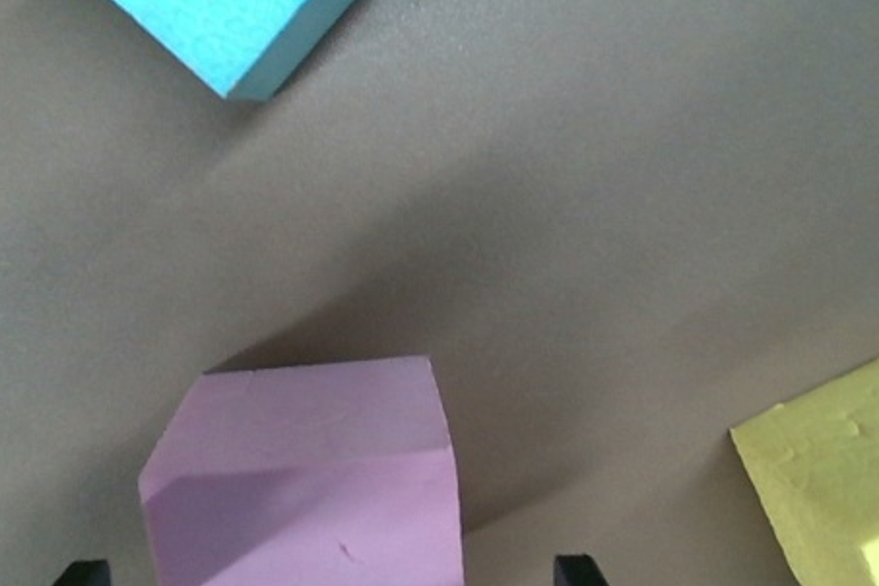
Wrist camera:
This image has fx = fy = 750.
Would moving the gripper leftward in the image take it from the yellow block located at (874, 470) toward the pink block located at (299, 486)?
yes
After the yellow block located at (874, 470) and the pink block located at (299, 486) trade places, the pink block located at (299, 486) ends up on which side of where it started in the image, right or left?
right
